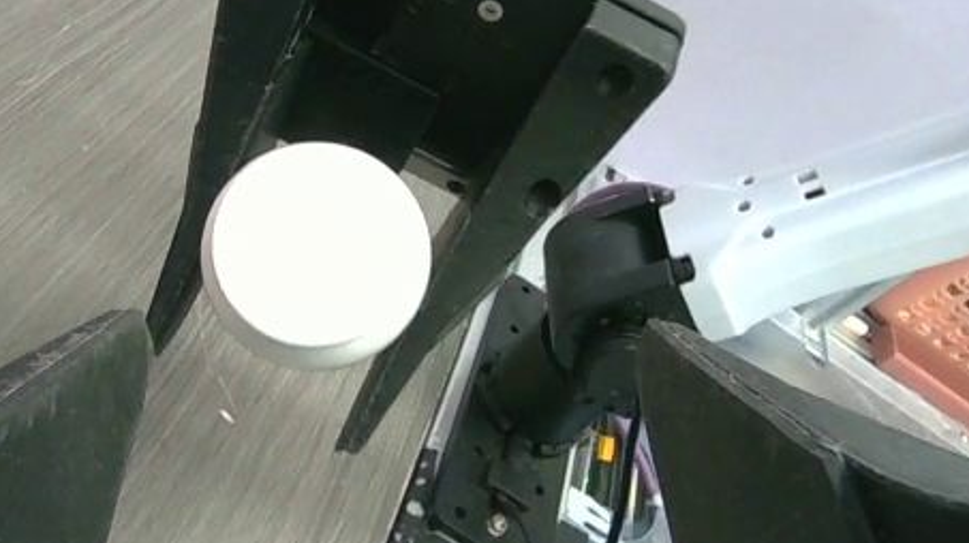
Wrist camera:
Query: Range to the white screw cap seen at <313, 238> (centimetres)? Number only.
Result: 17.1
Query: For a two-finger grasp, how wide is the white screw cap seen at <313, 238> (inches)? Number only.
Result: 1.8
